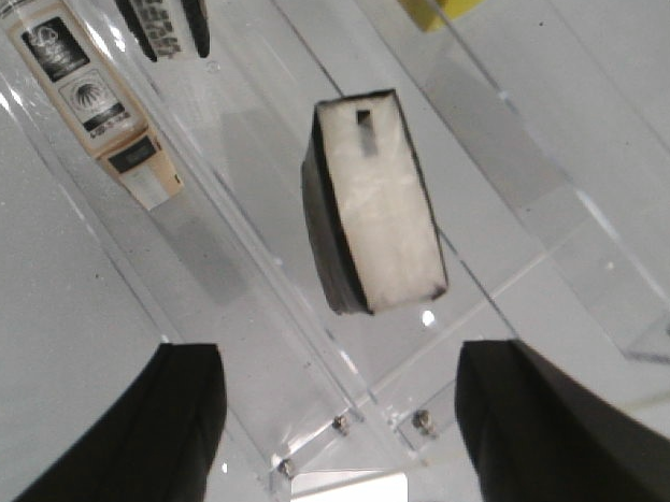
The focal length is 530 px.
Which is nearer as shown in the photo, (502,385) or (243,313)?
(502,385)

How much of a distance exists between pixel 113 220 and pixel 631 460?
0.249 m

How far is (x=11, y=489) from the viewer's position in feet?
0.798

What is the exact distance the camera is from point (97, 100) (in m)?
0.186

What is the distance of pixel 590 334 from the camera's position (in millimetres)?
294

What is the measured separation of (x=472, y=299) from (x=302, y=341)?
9.4cm

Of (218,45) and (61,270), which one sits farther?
(218,45)

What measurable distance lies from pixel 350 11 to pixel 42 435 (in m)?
0.270

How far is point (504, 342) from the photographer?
0.111 metres

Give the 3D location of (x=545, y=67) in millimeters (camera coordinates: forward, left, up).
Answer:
(313, -124, 108)

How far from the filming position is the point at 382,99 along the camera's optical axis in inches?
5.38

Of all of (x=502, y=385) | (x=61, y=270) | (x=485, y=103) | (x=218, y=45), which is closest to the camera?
(x=502, y=385)

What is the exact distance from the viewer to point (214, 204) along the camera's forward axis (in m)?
0.274

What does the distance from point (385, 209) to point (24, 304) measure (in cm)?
20.7

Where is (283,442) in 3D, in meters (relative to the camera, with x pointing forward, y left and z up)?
(0.263, 0.025, -0.094)

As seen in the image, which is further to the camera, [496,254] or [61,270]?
[496,254]

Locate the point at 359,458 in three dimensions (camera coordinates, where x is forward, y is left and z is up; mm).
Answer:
(267, -12, -103)

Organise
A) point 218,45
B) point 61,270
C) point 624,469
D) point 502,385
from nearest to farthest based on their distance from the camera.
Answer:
point 624,469 < point 502,385 < point 61,270 < point 218,45

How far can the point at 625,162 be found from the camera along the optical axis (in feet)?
1.021

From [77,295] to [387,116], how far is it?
0.195m

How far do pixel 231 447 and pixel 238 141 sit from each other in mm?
155

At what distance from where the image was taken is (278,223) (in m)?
0.278

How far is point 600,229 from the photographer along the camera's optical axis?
133mm
